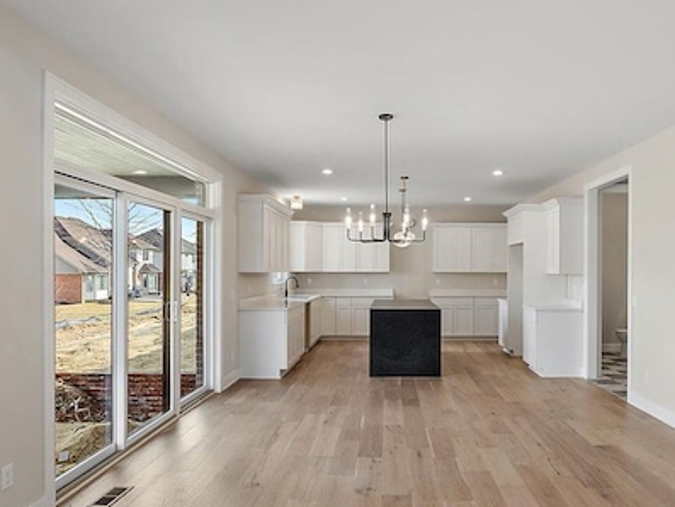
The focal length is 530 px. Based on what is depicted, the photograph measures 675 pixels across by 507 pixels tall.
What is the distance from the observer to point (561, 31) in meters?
2.77

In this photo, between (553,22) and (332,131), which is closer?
(553,22)

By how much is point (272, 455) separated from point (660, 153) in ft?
14.2

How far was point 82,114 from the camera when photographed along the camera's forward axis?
3496 mm

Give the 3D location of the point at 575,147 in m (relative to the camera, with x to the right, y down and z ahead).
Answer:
(2.51, -1.11, 5.33)

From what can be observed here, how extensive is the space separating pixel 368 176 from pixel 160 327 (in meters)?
3.54

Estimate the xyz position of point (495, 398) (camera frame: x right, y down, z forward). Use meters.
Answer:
(1.72, 1.57, 5.49)

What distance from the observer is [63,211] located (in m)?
3.52

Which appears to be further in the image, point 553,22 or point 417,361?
point 417,361

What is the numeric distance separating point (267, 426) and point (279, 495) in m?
1.50

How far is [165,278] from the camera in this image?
16.0 ft

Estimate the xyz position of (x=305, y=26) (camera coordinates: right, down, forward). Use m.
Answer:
(-0.16, -1.19, 2.86)

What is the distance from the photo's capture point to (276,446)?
4.15m

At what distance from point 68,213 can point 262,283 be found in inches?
178

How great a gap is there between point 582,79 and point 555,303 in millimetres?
4352

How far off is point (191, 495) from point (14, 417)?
1.07m

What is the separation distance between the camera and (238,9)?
8.89ft

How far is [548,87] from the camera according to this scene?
11.9ft

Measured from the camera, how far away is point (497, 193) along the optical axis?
8612 millimetres

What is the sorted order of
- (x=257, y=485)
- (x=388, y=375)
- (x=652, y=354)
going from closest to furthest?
1. (x=257, y=485)
2. (x=652, y=354)
3. (x=388, y=375)

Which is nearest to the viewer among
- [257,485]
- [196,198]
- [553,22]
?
[553,22]

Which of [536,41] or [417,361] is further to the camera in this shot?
[417,361]

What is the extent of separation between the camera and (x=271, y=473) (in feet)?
11.8
